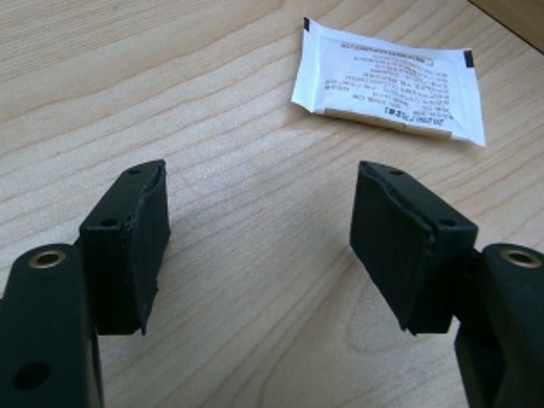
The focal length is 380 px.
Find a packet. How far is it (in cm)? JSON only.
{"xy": [385, 83], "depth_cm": 13.2}
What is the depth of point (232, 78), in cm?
13.5
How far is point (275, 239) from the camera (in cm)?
10.7
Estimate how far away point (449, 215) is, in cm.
6.7
